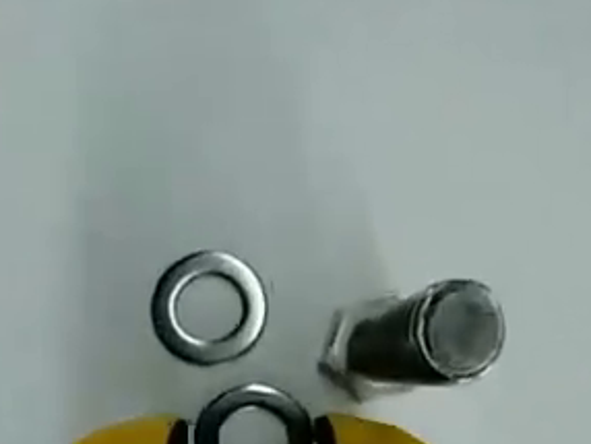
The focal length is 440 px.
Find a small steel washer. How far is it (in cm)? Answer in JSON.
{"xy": [226, 267], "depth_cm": 14.0}
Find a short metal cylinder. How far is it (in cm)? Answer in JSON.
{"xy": [441, 335], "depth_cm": 6.6}
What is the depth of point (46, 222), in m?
0.151
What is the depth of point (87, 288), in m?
0.142
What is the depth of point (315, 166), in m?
0.152
